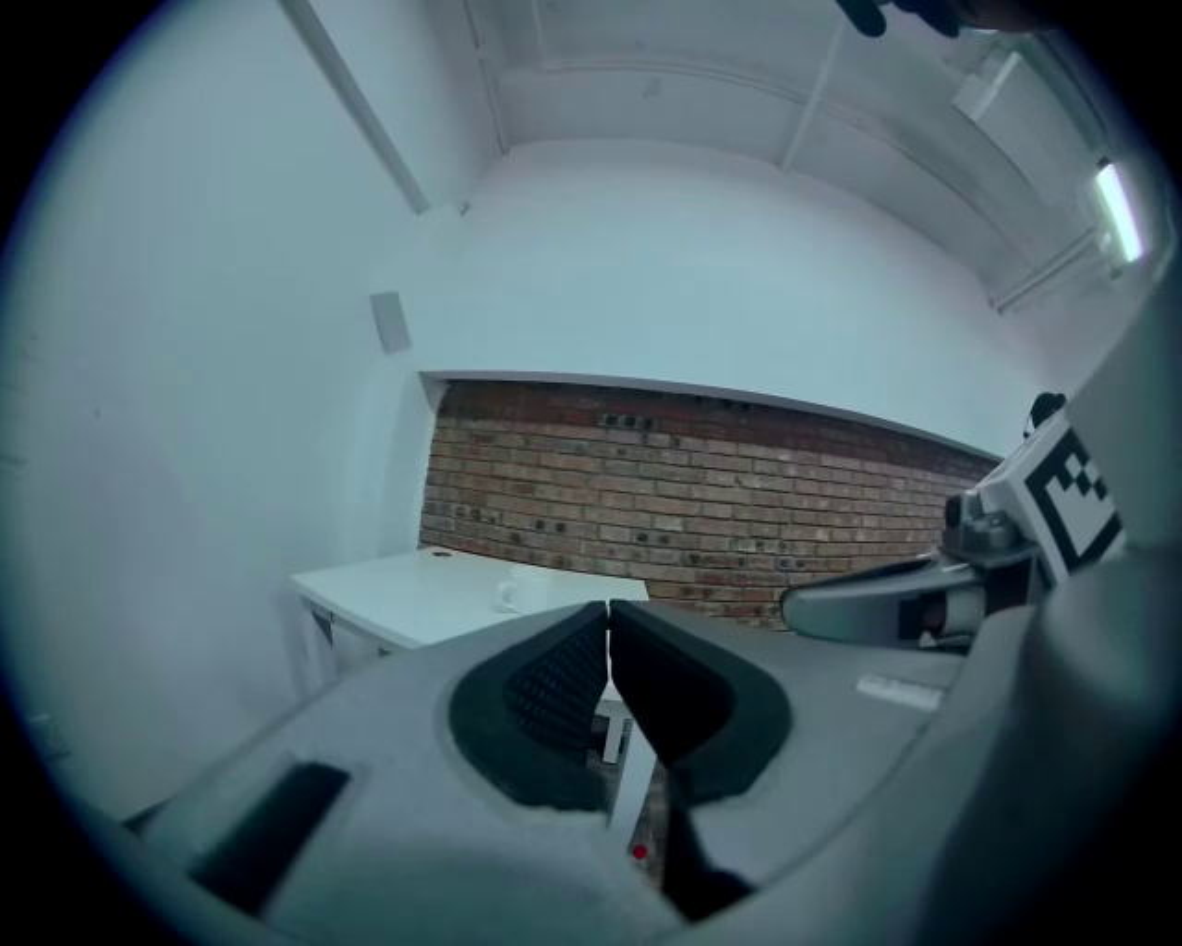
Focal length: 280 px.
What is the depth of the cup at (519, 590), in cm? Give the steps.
Physical size ≈ 10.4 cm
Opposite edges: (497, 590), (547, 590)
Size in the image = 547 - 497 = 50 px
Distance = focal length · physical size / size in the image = 280 · 10.4 / 50 = 58.2 cm
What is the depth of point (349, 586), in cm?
47.0
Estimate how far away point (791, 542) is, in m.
0.891
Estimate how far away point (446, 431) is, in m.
1.026
